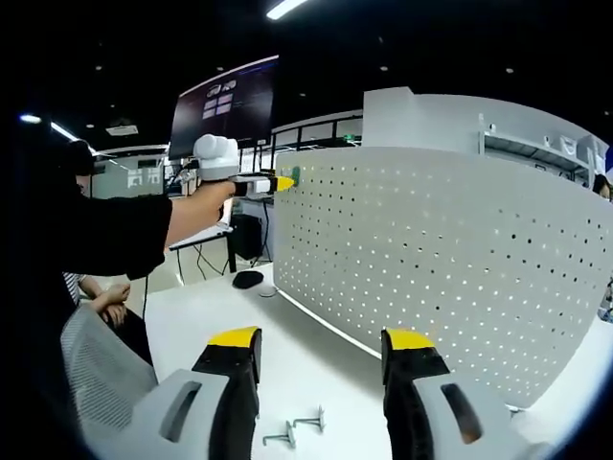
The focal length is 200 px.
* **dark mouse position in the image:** (x=248, y=279)
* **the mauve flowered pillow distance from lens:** no mauve flowered pillow visible
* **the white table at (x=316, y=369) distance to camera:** 300 mm
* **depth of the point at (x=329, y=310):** 410 mm
